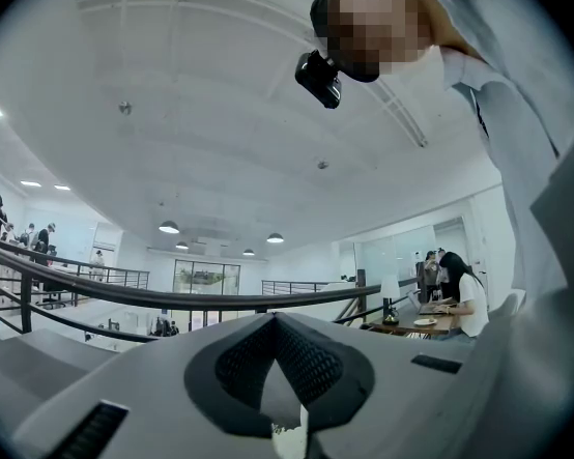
(1) What's the camera's distance to the spot at (166, 288)?
[A] 5.45 m
[B] 11.10 m
Solution: A
(2) What is the distance between the camera and the spot at (136, 214)?
[A] 8.02 m
[B] 4.04 m
[C] 15.90 m
[D] 31.52 m
Solution: B
(3) The spot at (224, 178) — depth?
[A] 2.00 m
[B] 3.82 m
[C] 1.05 m
[D] 7.32 m
Solution: B
(4) Is it more than 3.8 m from the camera to the spot at (226, 205)?
[A] No
[B] Yes
Solution: B
